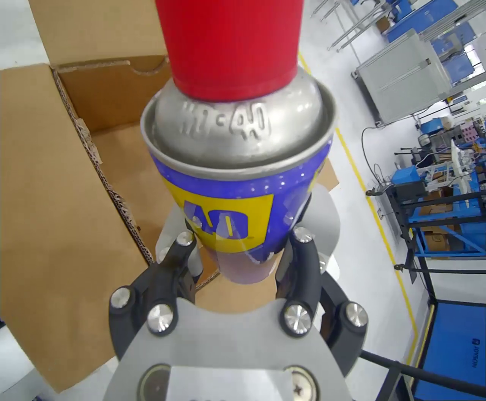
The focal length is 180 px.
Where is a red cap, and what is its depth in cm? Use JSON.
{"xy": [232, 44], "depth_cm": 4.0}
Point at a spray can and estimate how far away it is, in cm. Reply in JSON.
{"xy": [243, 177], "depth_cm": 5.0}
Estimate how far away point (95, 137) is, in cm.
31.7
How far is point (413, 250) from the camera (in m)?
2.193
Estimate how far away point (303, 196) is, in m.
0.068
